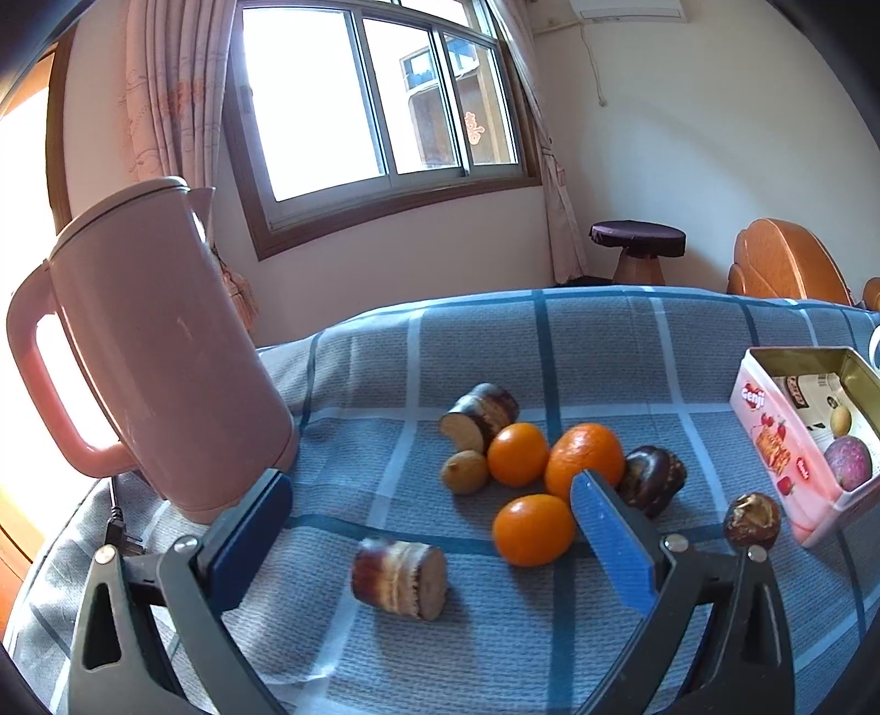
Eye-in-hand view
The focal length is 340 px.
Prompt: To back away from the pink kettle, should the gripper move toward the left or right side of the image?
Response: right

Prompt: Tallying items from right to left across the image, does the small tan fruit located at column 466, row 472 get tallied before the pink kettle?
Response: yes

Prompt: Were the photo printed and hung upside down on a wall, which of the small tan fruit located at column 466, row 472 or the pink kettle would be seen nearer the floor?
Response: the pink kettle

